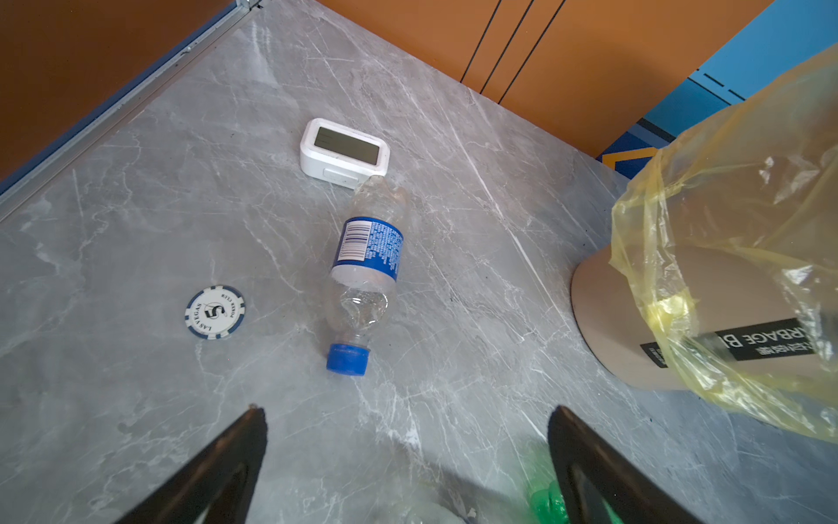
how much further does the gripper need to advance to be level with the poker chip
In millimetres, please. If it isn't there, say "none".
The poker chip: 129 millimetres.
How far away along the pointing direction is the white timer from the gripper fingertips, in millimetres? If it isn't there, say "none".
Still 256 millimetres.
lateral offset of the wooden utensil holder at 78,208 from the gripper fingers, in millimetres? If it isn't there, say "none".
none
